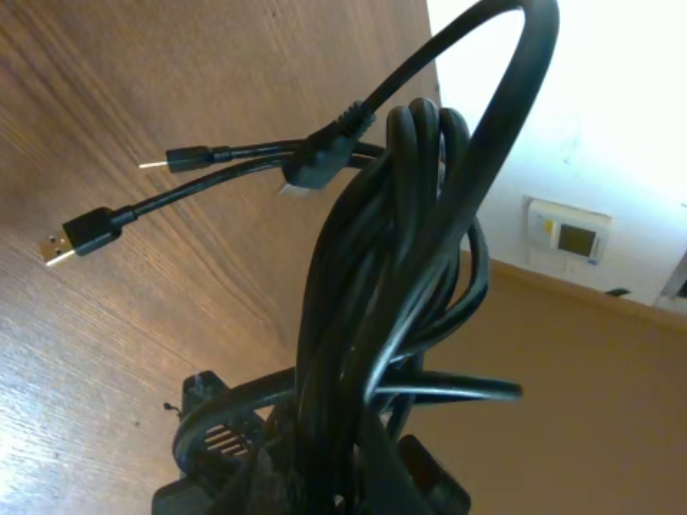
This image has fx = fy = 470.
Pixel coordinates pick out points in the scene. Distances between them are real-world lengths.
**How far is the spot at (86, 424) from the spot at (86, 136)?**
8.4 inches

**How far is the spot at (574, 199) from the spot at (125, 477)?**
27.2 inches

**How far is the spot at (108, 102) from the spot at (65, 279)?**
4.5 inches

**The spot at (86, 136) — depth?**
10.8 inches

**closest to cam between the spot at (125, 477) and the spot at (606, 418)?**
the spot at (125, 477)

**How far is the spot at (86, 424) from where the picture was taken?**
13.4 inches

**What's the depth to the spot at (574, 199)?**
28.3 inches

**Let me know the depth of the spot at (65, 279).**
11.5 inches

